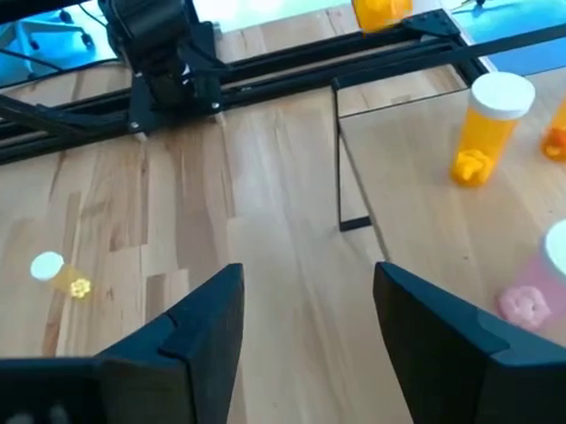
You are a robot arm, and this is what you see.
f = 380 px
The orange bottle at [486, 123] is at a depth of 185 millimeters.
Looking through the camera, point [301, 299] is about 354 millimeters away.
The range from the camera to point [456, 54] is 289 millimeters.
